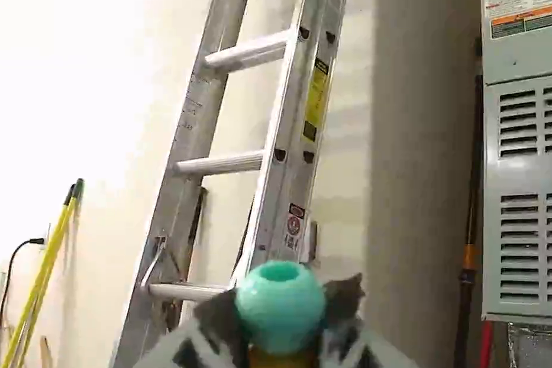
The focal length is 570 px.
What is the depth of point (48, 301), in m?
2.25
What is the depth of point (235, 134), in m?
1.65
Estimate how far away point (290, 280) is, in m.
0.10
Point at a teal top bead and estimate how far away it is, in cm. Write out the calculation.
Location: (277, 299)
Edges: (265, 263), (300, 350)
Span in the image = √((300 − 265)² + (350 − 263)²) = 94 px
True span ≈ 1.6 cm
Distance from the camera = focal length × true span / span in the image = 570 × 1.6 / 94 = 9.7 cm
